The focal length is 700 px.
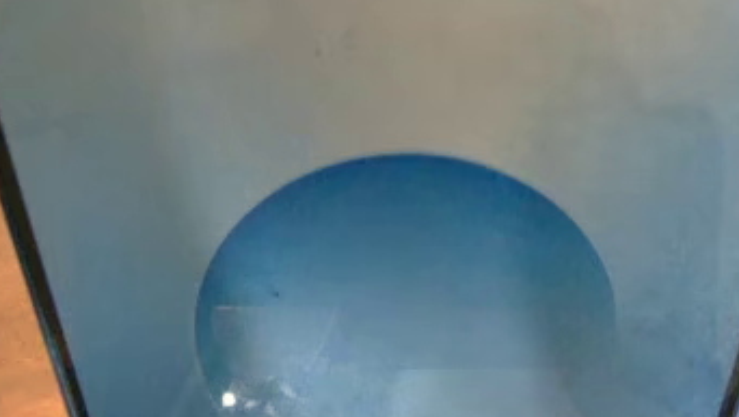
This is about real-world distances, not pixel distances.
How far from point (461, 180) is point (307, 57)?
0.018m

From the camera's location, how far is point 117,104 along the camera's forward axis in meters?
0.066

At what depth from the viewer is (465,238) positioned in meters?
0.070

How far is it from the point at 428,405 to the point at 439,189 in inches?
1.03

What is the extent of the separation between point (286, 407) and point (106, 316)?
21 millimetres

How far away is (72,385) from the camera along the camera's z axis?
78 millimetres

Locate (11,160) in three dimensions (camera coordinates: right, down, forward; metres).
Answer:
(-0.033, -0.004, 0.069)

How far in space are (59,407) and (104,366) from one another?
269 millimetres

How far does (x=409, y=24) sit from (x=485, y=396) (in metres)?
0.041

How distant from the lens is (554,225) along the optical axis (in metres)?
0.069

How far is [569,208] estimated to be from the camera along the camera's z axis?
0.068 m

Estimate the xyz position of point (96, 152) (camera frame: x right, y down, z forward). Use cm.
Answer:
(-2.5, -0.5, 6.8)

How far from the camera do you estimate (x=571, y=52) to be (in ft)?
0.206

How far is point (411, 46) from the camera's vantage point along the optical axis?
0.208 ft

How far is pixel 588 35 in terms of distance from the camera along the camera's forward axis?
0.204 feet

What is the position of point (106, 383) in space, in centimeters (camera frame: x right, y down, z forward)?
(-2.9, 1.9, 7.7)

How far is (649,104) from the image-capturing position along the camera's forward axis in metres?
0.064

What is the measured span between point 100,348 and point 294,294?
0.022 meters
